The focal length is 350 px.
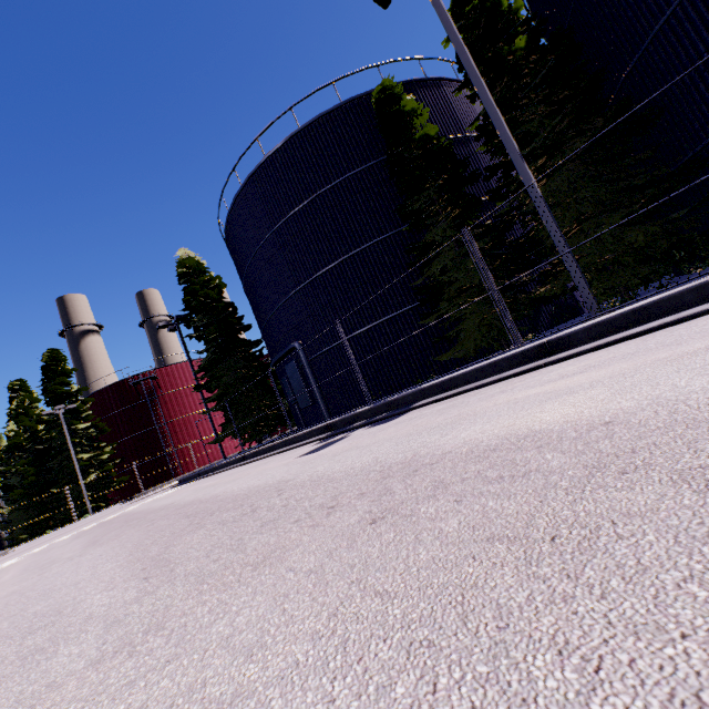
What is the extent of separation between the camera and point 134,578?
2.30 meters

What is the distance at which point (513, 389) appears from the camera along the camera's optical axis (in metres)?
3.58

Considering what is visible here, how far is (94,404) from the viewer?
128 feet

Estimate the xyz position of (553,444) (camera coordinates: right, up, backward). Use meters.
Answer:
(0.87, -0.40, -1.56)

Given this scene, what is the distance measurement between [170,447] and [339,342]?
31.6m

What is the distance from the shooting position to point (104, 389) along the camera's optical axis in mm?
38719

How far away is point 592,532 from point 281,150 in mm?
18284

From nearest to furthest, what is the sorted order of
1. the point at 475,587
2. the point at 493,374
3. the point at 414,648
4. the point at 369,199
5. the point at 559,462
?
the point at 414,648, the point at 475,587, the point at 559,462, the point at 493,374, the point at 369,199

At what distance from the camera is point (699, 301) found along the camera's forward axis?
3482 millimetres

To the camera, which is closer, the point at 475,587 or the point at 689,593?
the point at 689,593

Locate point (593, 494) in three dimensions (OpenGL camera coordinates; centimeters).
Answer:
(69, -40, -102)

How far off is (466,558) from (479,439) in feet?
4.27

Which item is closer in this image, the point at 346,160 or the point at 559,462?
the point at 559,462

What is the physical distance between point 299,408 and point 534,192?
545 inches

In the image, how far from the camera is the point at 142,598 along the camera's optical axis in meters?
1.81

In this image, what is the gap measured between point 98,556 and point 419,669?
16.1 ft

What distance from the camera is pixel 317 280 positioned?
1558cm

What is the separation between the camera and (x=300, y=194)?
15656 mm

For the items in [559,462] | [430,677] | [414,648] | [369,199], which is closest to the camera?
[430,677]

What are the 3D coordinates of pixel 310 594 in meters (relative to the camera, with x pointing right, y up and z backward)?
(-0.14, -0.77, -1.13)

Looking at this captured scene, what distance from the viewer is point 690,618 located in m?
0.55

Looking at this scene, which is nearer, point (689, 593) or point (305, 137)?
point (689, 593)

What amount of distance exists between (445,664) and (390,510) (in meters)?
0.94
